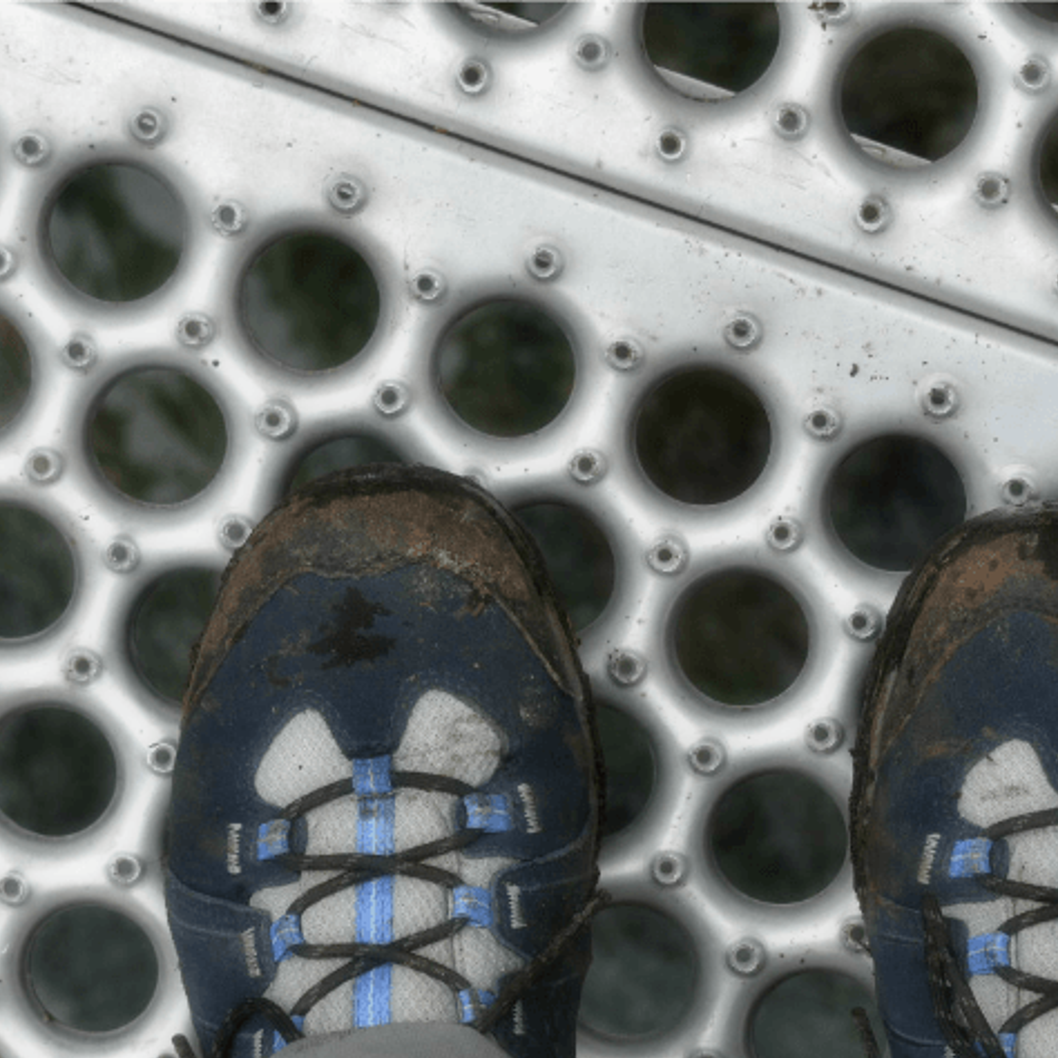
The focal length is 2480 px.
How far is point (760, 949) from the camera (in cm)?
65.1
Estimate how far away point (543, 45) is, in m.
0.626
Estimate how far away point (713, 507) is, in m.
0.637
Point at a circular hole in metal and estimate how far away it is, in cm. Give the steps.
Location: (896, 501)
Opposite edges: (833, 530), (958, 472)
Apparent size = √((958 − 833)² + (530 − 472)²) = 138 px
Real size ≈ 3.6 cm
Depth = focal length × real size ÷ apparent size = 2480 × 3.6 ÷ 138 = 64.7 cm
